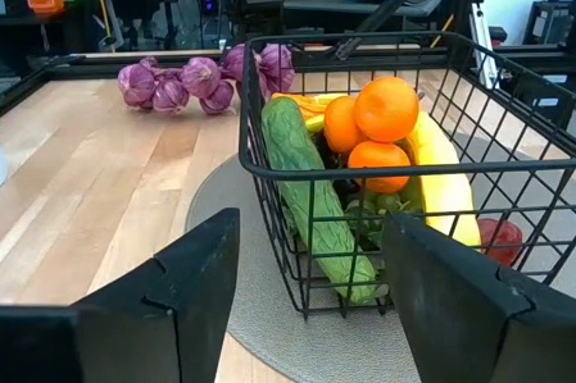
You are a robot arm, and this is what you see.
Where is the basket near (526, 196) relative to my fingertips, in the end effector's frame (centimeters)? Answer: Move the gripper 21.9 centimeters right, 10.8 centimeters down and 24.7 centimeters forward.
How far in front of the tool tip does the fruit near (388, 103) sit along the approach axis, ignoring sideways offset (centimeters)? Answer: I'd say 18.6 centimeters.
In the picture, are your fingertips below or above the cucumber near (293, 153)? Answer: The fingertips appear below the cucumber near (293, 153) in the picture.
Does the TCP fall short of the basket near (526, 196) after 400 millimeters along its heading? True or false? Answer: False
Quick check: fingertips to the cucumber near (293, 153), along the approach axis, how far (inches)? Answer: 7.5 inches from the fingertips.
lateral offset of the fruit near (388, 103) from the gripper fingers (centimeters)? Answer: 6.7 centimeters right or so.
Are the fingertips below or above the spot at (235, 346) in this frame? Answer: The fingertips appear above the spot at (235, 346) in the frame.
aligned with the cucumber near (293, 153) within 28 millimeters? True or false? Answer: False
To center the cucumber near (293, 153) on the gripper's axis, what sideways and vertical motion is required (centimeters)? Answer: Go 0.2 centimeters right and 4.6 centimeters down.
